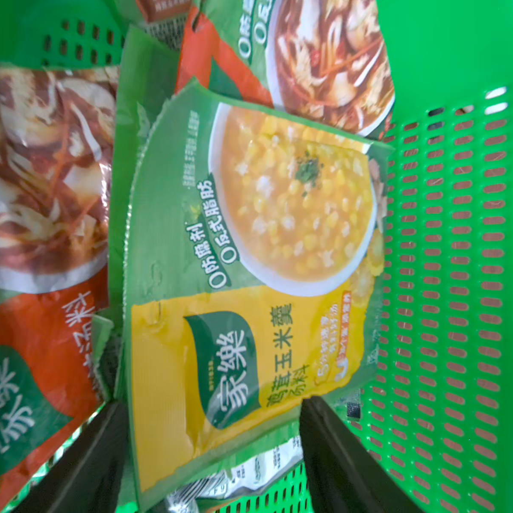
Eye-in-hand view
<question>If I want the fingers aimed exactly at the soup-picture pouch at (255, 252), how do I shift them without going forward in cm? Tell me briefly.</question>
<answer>The move is 1.3 cm right and 3.9 cm up.</answer>
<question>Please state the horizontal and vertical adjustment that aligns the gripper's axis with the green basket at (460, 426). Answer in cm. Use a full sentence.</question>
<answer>It's 12.5 cm right and 5.5 cm down in the gripper's frame.</answer>
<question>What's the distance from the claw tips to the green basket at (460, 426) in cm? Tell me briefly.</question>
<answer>14.1 cm.</answer>
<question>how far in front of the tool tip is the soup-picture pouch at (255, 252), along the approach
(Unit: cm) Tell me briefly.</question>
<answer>About 3.5 cm along the axis.</answer>
